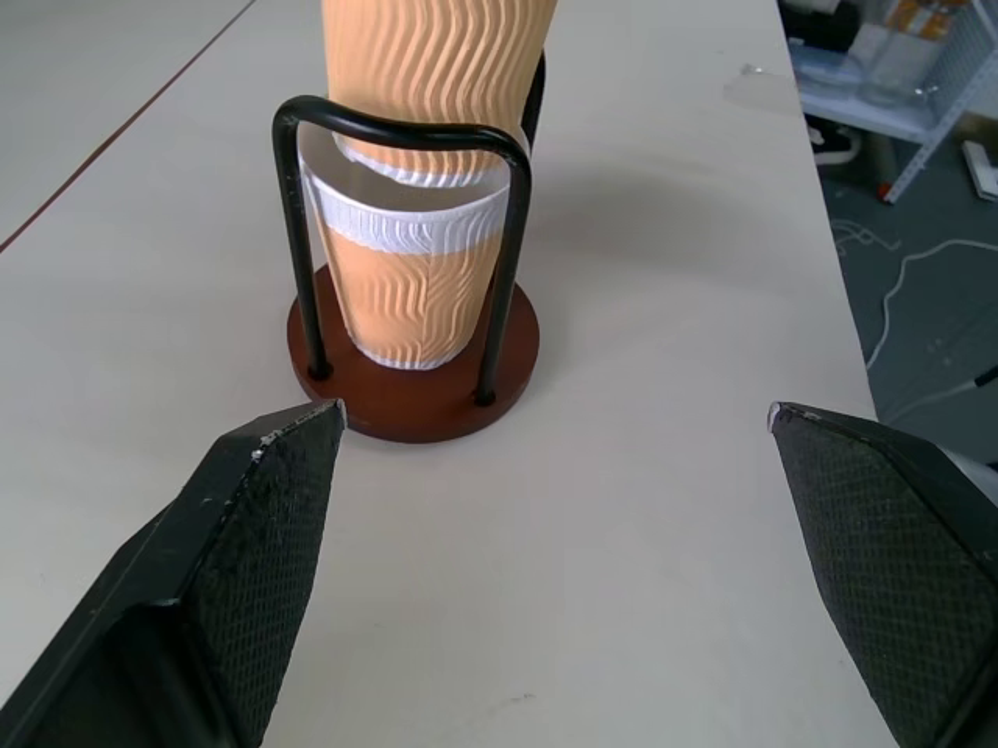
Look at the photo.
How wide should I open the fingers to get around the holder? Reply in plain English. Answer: Measured across, the holder comes to 6.9 centimeters.
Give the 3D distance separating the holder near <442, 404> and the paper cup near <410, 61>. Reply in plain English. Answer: The holder near <442, 404> and the paper cup near <410, 61> sit about 12.7 centimeters from each other.
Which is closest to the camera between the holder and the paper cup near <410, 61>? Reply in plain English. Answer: Depth-wise, of the holder and the paper cup near <410, 61>, the nearer is the paper cup.
